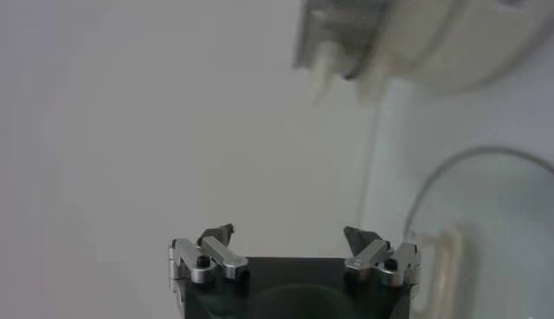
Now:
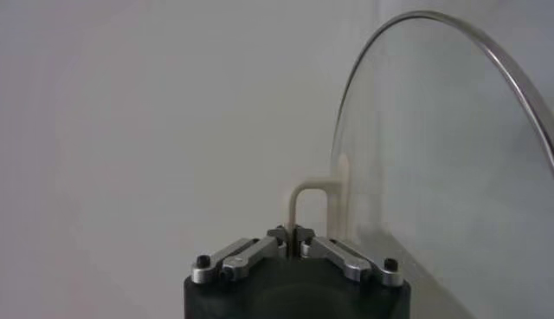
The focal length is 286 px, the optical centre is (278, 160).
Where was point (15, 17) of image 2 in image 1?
[67, 52]
